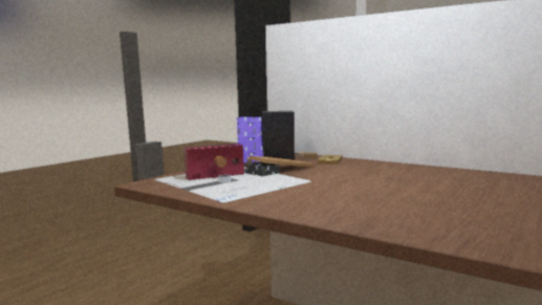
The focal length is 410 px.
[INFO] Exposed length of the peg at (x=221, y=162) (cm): 2.8
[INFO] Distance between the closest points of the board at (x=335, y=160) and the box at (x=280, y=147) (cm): 8.3
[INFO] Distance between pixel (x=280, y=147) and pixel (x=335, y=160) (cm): 20.0
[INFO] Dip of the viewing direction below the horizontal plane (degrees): 9
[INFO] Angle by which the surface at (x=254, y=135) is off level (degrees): 68
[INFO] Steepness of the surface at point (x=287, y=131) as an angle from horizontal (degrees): 90
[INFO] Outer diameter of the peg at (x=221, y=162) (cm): 2.9
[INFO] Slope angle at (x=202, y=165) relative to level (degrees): 90
